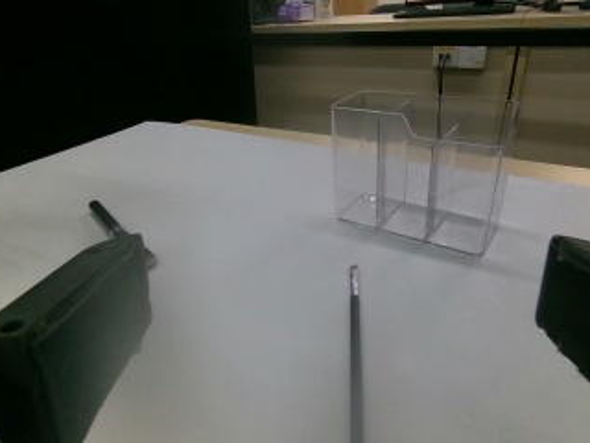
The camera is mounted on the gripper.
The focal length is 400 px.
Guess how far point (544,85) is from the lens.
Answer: around 1.262 meters
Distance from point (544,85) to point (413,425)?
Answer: around 1.418 meters
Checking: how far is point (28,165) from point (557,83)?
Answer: around 1.425 meters
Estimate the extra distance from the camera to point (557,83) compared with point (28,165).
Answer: around 0.682 meters
